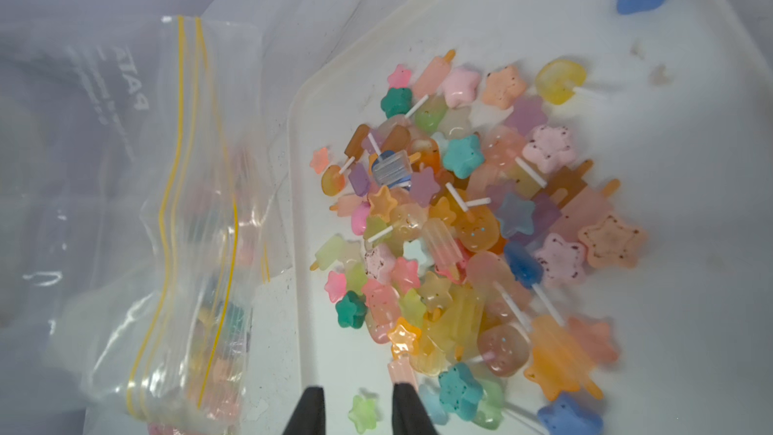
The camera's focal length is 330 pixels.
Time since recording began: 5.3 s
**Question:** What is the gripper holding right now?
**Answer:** Nothing, as far as can be seen.

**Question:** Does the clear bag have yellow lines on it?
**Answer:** Yes, yellow lines run across the clear bag.

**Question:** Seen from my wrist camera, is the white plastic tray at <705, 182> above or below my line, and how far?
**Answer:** 3.8 cm up.

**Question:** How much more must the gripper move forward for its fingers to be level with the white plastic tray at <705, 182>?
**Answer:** 6.6 cm.

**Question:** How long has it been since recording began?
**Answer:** It has been 5.3 seconds since recording began.

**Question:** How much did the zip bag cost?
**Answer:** Can't tell from the photo.

